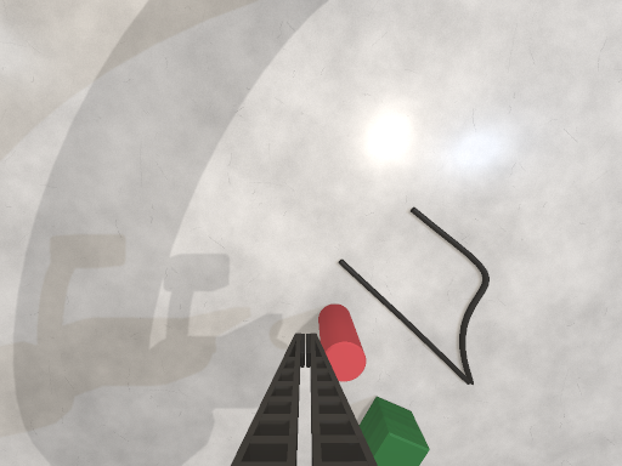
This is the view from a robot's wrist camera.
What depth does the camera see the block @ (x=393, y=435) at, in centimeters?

18.6 cm

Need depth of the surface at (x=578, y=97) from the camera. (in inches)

7.3 in

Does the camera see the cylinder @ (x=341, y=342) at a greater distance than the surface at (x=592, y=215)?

no

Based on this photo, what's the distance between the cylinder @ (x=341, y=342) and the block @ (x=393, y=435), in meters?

0.102 m

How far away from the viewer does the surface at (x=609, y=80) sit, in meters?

0.183 m

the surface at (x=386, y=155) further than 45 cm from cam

no

